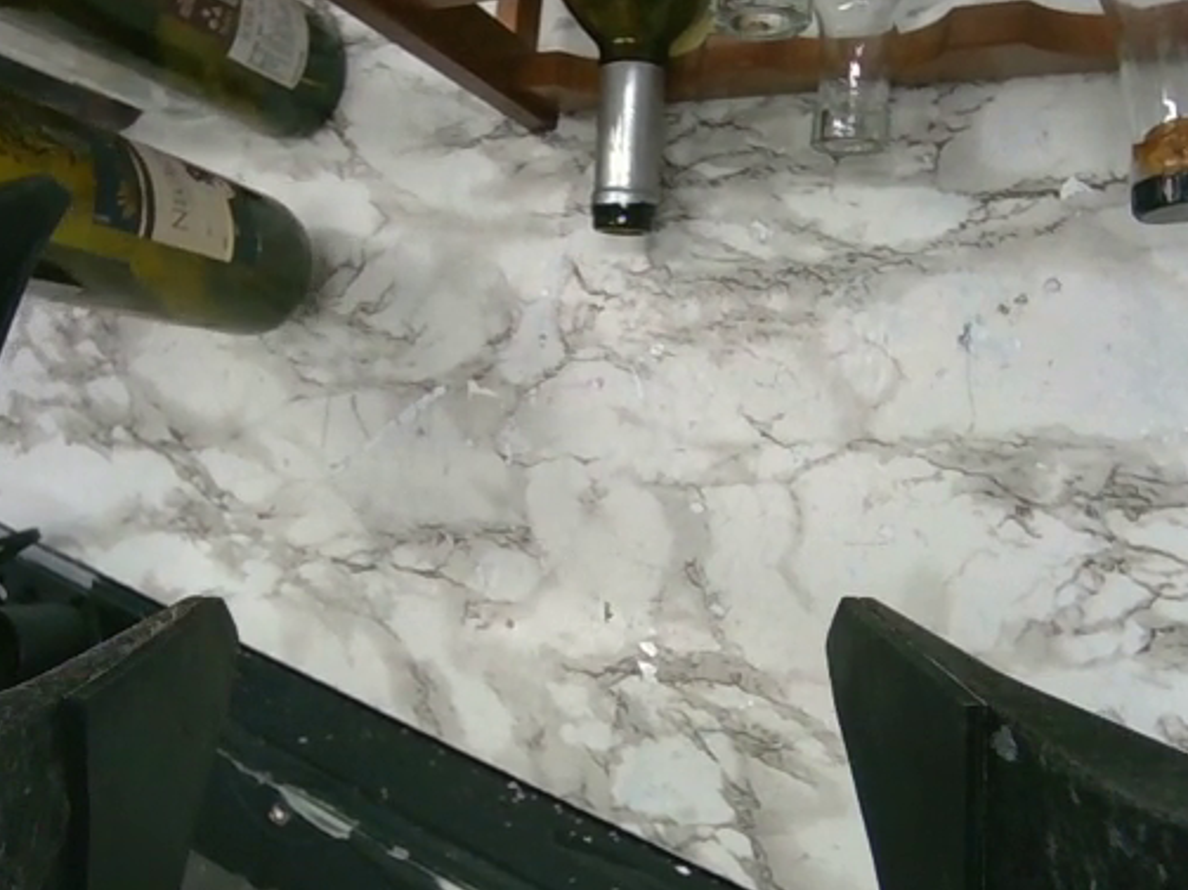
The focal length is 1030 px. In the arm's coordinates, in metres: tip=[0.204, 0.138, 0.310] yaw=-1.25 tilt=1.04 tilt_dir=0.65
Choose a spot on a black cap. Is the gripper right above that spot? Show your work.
Black cap: at (1172, 199)
Where the gripper would land: (920, 586)
Gap right in the picture ≈ 0.093 m
Gap up in the picture ≈ 0.122 m
Picture right, in the arm's axes = (cos(yaw), sin(yaw)) = (cos(-1.25), sin(-1.25)) = (0.315, -0.949)
Picture up, in the arm's axes = (-sin(yaw), cos(yaw)) = (0.949, 0.315)
Move = gap right × picture right + gap up × picture up = 0.093 × (0.315, -0.949) + 0.122 × (0.949, 0.315) = (0.145, -0.050) m
Goal = tip + move = (0.204, 0.138) + (0.145, -0.050) = (0.349, 0.088) m
Length of the move = √(0.145² + (-0.050)²) = 0.153 m
Lined up (within 0.02 m)? 0.153 ≥ 0.02, so no
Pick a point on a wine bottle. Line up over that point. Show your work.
Wine bottle: at (643, 17)
Where the gripper would land: (920, 586)
Gap right in the picture ≈ -0.090 m
Gap up in the picture ≈ 0.234 m
Picture right, in the arm's axes = (cos(yaw), sin(yaw)) = (cos(-1.25), sin(-1.25)) = (0.315, -0.949)
Picture up, in the arm's axes = (-sin(yaw), cos(yaw)) = (0.949, 0.315)
Move = gap right × picture right + gap up × picture up = -0.090 × (0.315, -0.949) + 0.234 × (0.949, 0.315) = (0.194, 0.159) m
Goal = tip + move = (0.204, 0.138) + (0.194, 0.159) = (0.398, 0.297) m
Length of the move = √(0.194² + 0.159²) = 0.251 m
Lined up already (within 0.02 m)? 0.251 ≥ 0.02, so no
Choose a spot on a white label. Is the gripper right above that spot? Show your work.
White label: at (192, 223)
Where the gripper would land: (920, 586)
Gap right in the picture ≈ -0.279 m
Gap up in the picture ≈ 0.162 m
Picture right, in the arm's axes = (cos(yaw), sin(yaw)) = (cos(-1.25), sin(-1.25)) = (0.315, -0.949)
Picture up, in the arm's axes = (-sin(yaw), cos(yaw)) = (0.949, 0.315)
Move = gap right × picture right + gap up × picture up = -0.279 × (0.315, -0.949) + 0.162 × (0.949, 0.315) = (0.066, 0.316) m
Goal = tip + move = (0.204, 0.138) + (0.066, 0.316) = (0.270, 0.454) m
Length of the move = √(0.066² + 0.316²) = 0.323 m
Lined up (within 0.02 m)? 0.323 ≥ 0.02, so no
